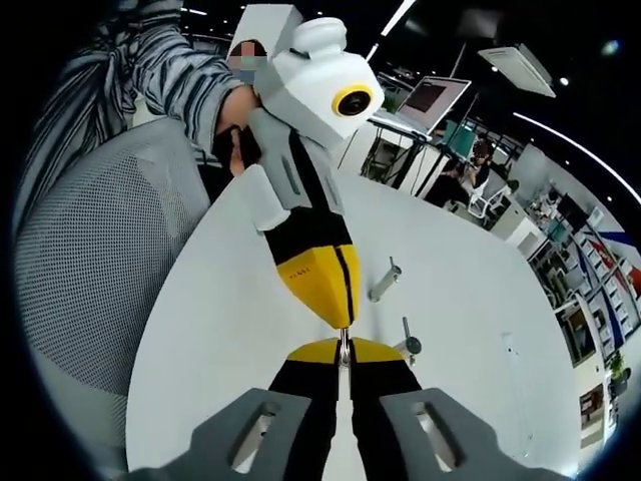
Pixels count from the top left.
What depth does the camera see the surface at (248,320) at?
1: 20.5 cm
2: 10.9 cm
1: 20.5 cm
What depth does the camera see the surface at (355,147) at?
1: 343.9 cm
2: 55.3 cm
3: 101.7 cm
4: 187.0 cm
4: 187.0 cm
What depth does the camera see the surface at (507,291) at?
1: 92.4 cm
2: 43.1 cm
2: 43.1 cm
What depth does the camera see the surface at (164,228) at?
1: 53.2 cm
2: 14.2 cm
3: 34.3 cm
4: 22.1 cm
4: 22.1 cm
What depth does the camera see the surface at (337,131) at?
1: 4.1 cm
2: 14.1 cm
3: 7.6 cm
2: 14.1 cm
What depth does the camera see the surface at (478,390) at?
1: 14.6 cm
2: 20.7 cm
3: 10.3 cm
2: 20.7 cm
